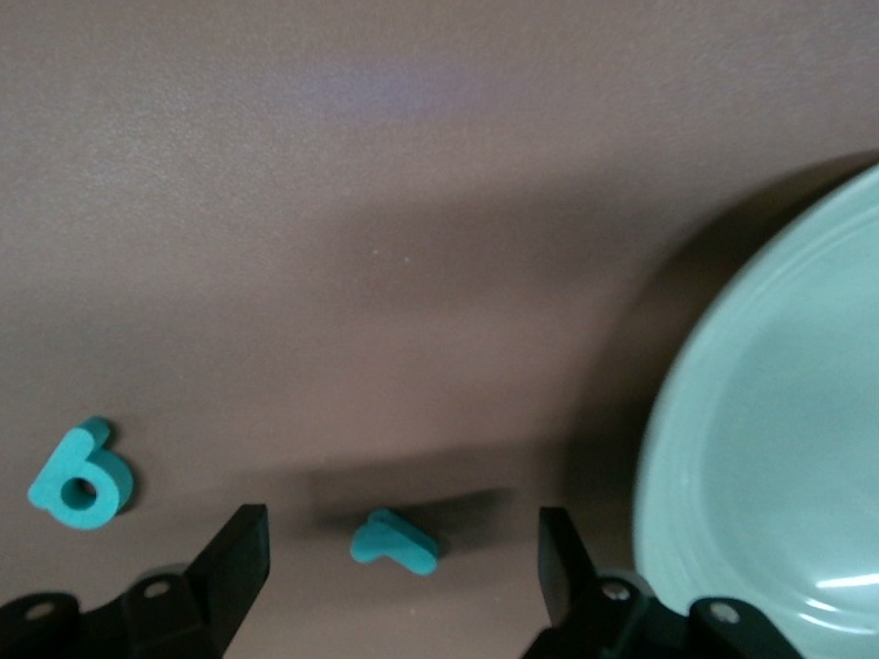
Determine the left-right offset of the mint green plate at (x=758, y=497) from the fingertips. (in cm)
right by 10.8 cm
